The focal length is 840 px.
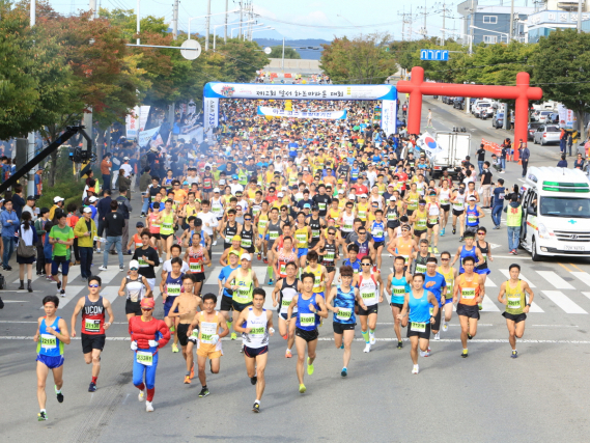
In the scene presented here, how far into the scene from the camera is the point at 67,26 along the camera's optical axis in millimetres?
27850

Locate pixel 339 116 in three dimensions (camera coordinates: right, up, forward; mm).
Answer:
(2485, 5840, 47102)

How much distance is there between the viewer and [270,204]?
21556mm

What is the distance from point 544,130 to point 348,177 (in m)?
33.3

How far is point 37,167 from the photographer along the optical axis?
92.0ft

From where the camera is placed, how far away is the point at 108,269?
2077cm

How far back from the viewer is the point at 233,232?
58.9 ft

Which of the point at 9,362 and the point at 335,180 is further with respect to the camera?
the point at 335,180

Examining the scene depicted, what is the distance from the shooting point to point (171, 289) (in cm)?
1326

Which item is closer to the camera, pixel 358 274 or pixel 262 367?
pixel 262 367

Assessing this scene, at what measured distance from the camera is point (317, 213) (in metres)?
21.4

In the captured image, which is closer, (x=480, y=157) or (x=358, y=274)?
(x=358, y=274)

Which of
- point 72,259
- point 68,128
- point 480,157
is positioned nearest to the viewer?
point 68,128

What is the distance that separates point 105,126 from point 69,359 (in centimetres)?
2311

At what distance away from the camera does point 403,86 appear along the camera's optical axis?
46.1 m

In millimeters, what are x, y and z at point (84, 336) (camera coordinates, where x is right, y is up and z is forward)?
(-2876, -1573, 11492)

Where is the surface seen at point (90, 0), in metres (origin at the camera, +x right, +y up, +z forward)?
(-7.74, 8.37, 31.86)

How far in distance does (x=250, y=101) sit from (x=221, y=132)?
21093 millimetres

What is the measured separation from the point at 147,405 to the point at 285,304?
8.93ft

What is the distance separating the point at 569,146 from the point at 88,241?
41553 millimetres

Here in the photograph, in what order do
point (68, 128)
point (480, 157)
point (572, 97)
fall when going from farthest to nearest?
point (572, 97), point (480, 157), point (68, 128)

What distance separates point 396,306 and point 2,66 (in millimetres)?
9909

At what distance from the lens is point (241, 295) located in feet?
43.3
